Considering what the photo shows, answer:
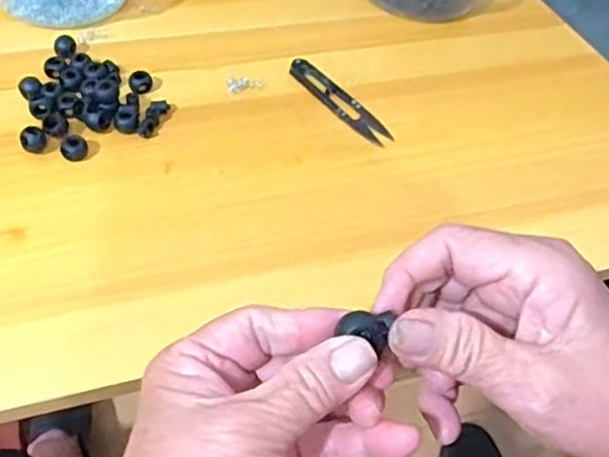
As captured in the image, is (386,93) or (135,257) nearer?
(135,257)

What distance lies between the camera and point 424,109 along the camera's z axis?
0.473 meters

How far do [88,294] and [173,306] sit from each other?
48 mm

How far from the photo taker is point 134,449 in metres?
0.204

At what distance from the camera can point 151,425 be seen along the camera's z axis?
208 millimetres

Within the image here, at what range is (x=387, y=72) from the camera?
0.560 m

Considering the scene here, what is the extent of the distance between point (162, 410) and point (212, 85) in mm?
306

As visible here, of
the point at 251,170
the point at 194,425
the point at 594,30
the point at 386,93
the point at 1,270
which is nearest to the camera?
the point at 194,425

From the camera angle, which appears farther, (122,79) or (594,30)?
(594,30)

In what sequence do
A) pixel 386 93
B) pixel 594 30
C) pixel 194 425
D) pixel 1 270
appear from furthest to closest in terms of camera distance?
pixel 594 30
pixel 386 93
pixel 1 270
pixel 194 425

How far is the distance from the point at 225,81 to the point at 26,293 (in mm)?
218

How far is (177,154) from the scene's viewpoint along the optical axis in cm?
41.9

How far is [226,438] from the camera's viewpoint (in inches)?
7.64

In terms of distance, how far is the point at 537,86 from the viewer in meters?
0.498

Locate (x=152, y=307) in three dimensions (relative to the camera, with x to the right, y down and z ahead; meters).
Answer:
(-0.085, 0.044, 0.347)

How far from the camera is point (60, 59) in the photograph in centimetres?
44.6

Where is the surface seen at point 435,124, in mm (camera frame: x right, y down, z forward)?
(94, -76, 467)

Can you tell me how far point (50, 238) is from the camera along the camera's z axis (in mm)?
363

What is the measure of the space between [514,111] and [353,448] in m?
0.332

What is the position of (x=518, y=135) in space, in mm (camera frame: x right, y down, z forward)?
(154, -68, 472)

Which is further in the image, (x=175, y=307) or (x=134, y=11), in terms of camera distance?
(x=134, y=11)

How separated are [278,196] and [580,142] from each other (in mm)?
231

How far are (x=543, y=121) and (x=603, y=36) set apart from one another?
71.2cm
